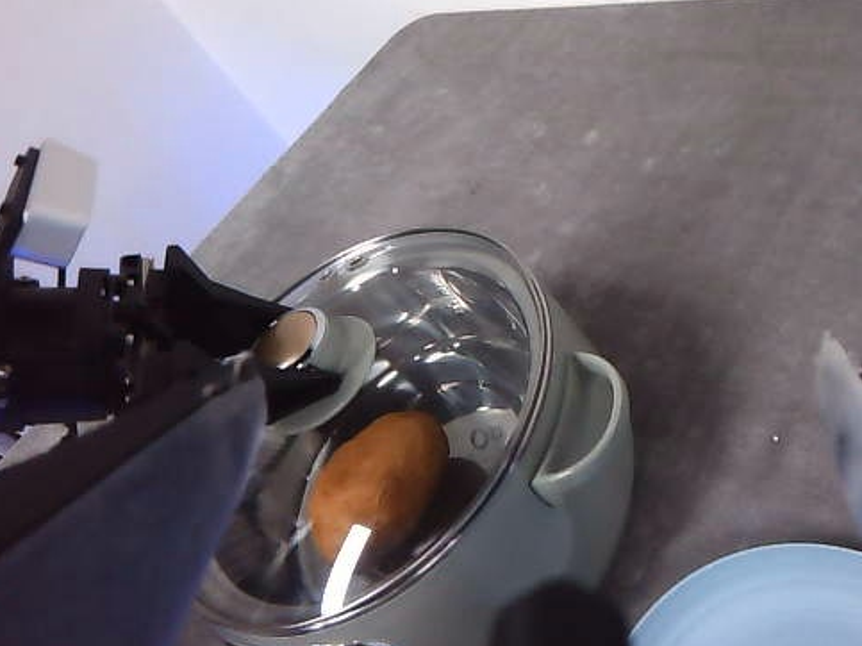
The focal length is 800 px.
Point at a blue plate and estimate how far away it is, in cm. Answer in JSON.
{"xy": [777, 596], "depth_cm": 39.5}
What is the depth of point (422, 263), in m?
0.49
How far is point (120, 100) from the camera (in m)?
1.39
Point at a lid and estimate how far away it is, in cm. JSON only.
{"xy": [452, 307], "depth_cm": 49.9}
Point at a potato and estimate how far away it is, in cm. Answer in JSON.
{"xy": [377, 482], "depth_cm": 43.4}
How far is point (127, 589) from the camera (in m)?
0.09
